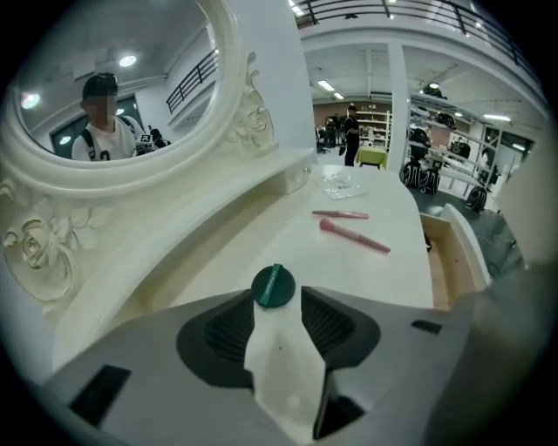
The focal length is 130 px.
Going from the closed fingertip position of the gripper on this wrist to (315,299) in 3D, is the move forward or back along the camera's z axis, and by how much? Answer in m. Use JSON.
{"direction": "back", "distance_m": 0.036}

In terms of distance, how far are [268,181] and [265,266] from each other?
23.3 cm

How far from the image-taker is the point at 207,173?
0.797ft

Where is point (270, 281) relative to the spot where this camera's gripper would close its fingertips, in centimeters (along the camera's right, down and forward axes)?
(-1.5, 1.6, 4.0)

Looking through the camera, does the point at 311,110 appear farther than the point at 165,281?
Yes

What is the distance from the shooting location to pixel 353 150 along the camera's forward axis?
8.283 ft

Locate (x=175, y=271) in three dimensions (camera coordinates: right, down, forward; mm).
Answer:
(-185, 87, 200)

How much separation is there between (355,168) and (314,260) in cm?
43.4

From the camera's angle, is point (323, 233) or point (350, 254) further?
point (323, 233)

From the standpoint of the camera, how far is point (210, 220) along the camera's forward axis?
0.868 feet

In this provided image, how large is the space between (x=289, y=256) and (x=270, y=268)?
3.9 cm

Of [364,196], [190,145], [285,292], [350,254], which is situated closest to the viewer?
[285,292]

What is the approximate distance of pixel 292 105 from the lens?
47.0cm

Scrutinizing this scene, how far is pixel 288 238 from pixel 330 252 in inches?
2.83

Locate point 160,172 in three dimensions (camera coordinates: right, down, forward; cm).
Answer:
(-18.8, -8.3, 16.6)

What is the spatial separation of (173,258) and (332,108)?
620.6 cm

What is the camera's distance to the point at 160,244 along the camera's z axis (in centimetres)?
11.8

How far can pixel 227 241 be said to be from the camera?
241 millimetres

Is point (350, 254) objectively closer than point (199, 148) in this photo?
Yes

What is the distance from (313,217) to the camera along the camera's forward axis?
25.2cm

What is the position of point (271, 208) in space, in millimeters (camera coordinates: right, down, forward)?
(-11, -35, 304)

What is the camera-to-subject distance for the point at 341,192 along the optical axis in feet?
1.01

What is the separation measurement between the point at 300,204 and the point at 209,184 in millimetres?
199

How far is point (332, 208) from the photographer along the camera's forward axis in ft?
0.86

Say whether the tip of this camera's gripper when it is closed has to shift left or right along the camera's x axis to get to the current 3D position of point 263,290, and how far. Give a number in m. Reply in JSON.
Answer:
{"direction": "left", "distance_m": 0.023}

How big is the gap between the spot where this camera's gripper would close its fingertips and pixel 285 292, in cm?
4.1

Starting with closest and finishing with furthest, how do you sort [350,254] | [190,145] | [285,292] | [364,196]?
[285,292] < [350,254] < [190,145] < [364,196]
